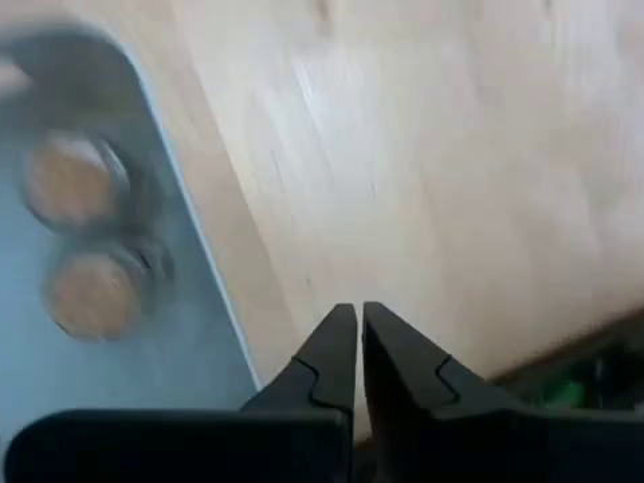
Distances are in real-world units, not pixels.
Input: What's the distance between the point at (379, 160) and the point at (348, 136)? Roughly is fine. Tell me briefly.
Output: Looks like 2cm.
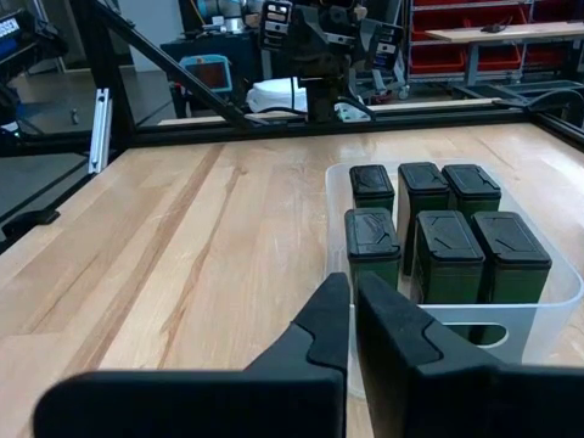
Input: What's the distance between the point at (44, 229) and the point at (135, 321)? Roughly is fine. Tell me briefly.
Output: Looks like 24cm.
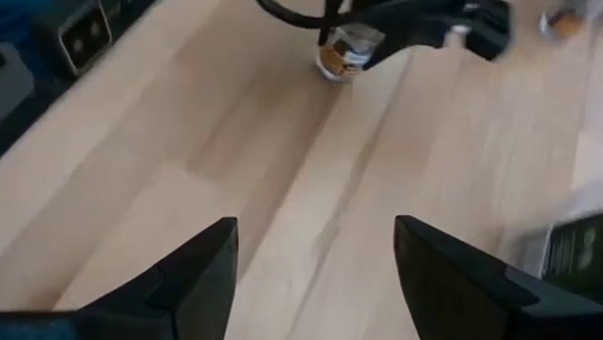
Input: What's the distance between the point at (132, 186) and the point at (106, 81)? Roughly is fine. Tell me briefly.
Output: Looks like 9cm.
